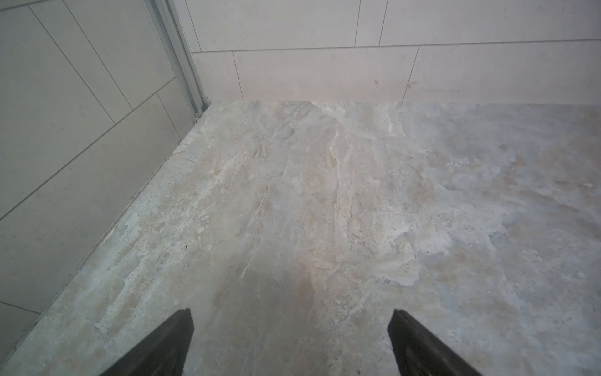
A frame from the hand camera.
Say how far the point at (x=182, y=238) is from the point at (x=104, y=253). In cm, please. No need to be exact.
8
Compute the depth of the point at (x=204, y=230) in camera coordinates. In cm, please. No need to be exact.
23
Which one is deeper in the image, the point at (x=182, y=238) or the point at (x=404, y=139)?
point at (x=404, y=139)
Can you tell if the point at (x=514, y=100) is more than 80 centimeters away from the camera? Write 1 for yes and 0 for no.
0
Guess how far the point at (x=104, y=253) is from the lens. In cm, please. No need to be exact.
22
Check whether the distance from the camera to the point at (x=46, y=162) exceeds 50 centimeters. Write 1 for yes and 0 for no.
0
